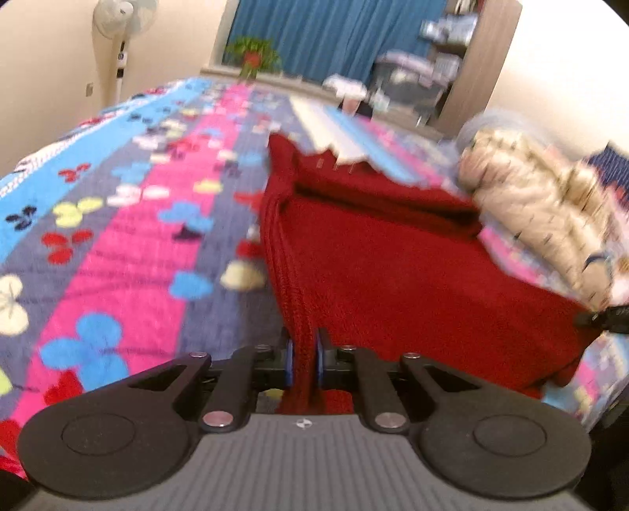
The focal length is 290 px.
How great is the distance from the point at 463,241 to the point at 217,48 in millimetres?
2153

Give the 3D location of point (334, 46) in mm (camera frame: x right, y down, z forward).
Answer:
(263, -1935, 2090)

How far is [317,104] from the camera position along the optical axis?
4.824ft

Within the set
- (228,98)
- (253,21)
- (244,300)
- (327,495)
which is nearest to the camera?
(327,495)

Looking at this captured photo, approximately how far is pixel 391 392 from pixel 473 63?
2722 millimetres

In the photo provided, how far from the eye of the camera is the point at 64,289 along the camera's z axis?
189mm

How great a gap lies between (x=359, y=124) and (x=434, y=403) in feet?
4.930

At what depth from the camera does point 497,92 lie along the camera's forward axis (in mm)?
1839

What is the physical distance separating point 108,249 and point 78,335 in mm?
104

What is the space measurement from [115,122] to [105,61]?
1539 millimetres

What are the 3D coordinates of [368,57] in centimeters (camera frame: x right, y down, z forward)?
(57.9, -188.7, 217.3)

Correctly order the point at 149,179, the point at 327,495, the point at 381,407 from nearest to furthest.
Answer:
the point at 327,495, the point at 381,407, the point at 149,179

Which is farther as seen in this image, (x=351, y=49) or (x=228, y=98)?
(x=351, y=49)

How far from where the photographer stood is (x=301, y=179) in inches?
17.43

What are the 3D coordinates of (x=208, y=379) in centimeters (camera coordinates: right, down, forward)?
(-3.1, 3.7, 8.5)

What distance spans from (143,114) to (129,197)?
0.453 meters

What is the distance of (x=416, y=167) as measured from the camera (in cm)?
100.1

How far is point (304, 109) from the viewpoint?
1.218 metres

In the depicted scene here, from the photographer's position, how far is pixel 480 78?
178.2 cm

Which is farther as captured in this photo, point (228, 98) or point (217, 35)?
point (217, 35)

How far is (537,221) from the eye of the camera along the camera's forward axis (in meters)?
0.702

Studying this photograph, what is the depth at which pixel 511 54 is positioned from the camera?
157.2 cm

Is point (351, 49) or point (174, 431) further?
point (351, 49)
